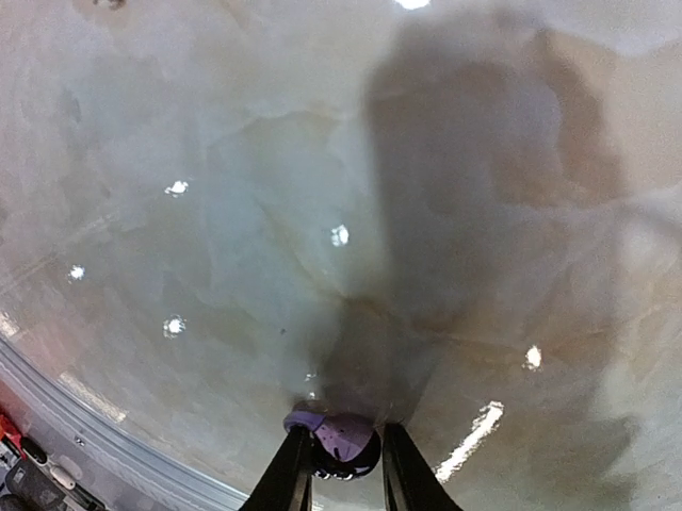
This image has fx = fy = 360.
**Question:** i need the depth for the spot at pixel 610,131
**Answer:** 4.6 centimeters.

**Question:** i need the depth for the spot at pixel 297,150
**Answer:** 6.3 centimeters.

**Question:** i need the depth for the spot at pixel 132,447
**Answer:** 17.4 centimeters.

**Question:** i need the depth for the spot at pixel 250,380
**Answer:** 9.8 centimeters.

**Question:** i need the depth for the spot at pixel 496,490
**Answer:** 9.7 centimeters.

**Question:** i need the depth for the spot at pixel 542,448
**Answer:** 8.2 centimeters.

